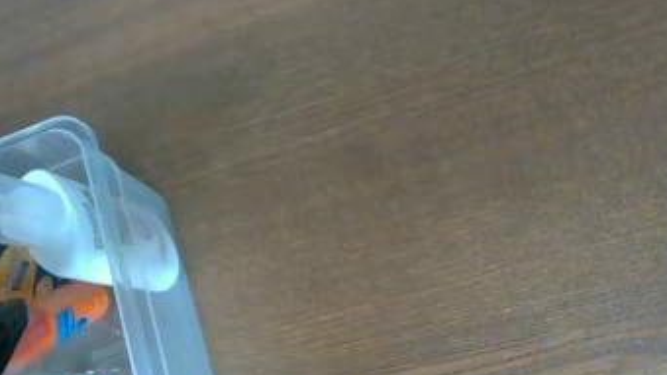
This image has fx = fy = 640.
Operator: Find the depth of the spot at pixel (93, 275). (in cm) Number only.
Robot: 32.0
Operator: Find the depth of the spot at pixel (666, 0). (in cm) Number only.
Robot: 37.5
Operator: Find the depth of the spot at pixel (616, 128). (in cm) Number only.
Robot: 36.2
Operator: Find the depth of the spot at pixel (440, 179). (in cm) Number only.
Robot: 37.7
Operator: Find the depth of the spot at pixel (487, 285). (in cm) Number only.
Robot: 35.4
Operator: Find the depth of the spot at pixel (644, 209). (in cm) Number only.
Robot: 34.7
